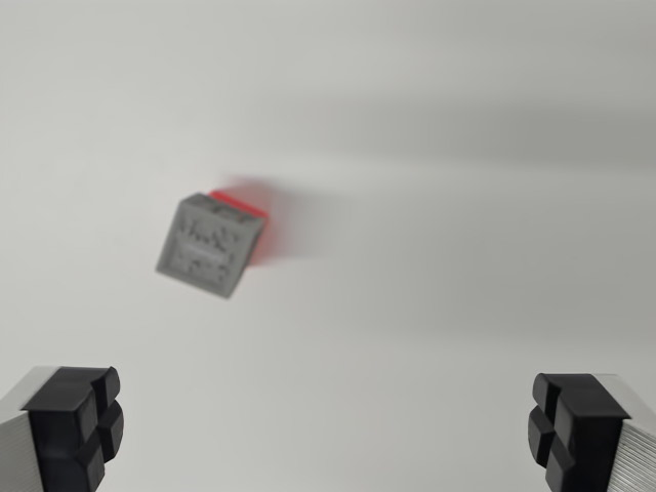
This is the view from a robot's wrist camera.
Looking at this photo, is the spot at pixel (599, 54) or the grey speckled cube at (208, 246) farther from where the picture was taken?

Looks like the spot at pixel (599, 54).

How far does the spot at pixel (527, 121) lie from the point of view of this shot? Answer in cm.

I'd estimate 44.2 centimeters.

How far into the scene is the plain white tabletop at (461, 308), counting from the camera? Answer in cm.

Depth: 47.4 centimeters.

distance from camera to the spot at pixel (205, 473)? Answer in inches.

Somewhere near 20.0 inches.

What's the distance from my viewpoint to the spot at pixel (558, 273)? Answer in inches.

Depth: 18.4 inches.

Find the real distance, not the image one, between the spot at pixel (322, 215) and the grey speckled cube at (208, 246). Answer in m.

Close to 0.129 meters.

